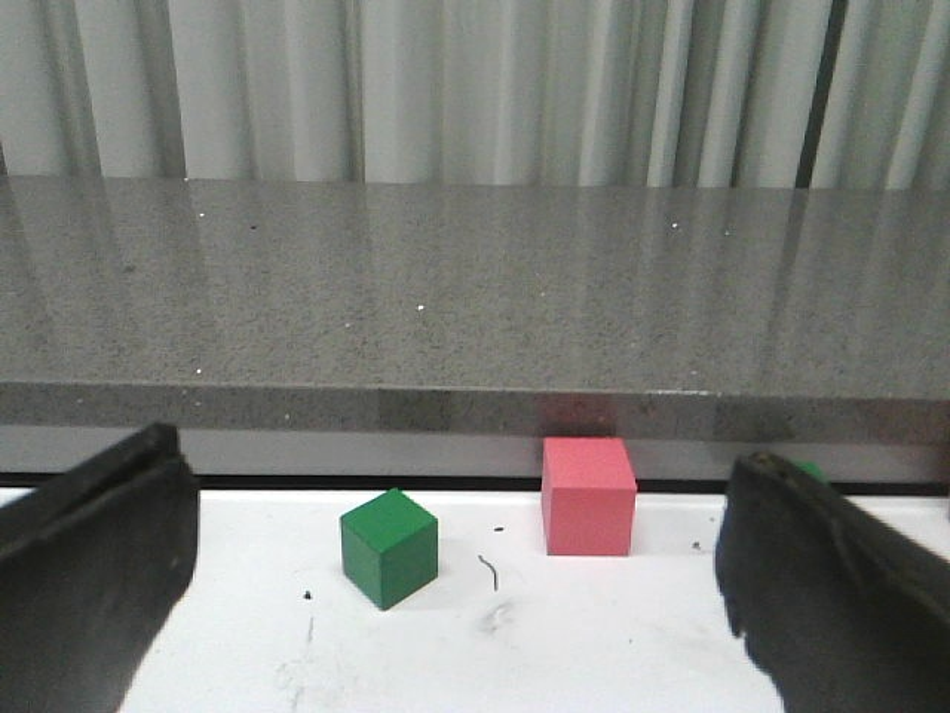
Project the centers of the green cube at pixel (x=391, y=535) and the smaller red cube at pixel (x=588, y=479) onto the image's horizontal axis. Which end of the resulting interval, right or left, comes from the green cube at pixel (x=391, y=535)?
left
To make the smaller red cube at pixel (x=588, y=479) bump the green cube at pixel (x=391, y=535) by a sideways shove, should the shove go rightward or leftward, as the camera sees it?
leftward
